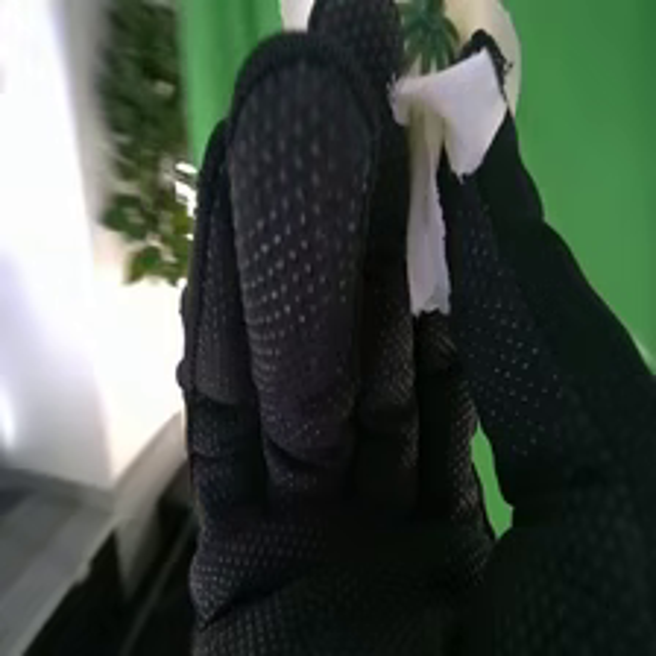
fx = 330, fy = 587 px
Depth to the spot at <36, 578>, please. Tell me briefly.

Estimated at 2.40 m.

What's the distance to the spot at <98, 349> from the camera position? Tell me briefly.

It's roughly 2.58 m from the lens.

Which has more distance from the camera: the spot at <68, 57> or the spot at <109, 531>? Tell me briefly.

The spot at <109, 531>, it's more distant.

